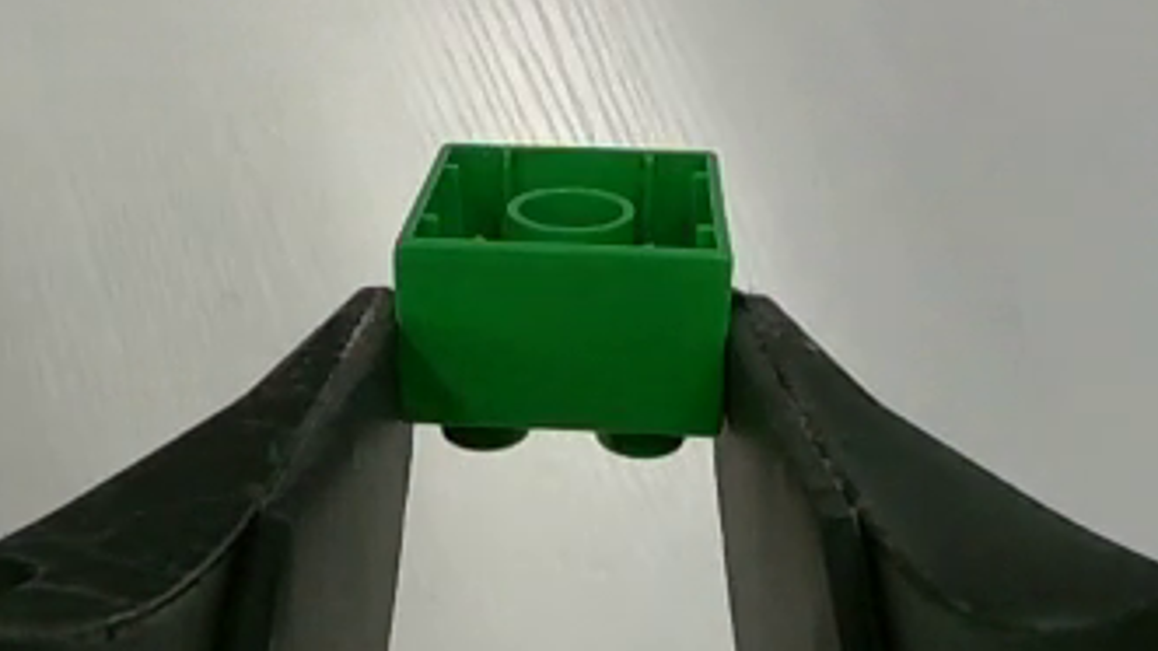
required jaw opening for the green brick near 565,274 (cm) = 3.1
